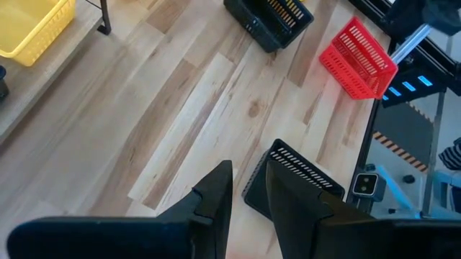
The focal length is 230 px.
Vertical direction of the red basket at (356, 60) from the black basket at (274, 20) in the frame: down
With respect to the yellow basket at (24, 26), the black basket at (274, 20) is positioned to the right in the frame.
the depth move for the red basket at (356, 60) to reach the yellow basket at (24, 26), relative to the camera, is closer
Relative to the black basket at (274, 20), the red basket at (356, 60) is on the right in the image.
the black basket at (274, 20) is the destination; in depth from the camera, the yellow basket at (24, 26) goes farther
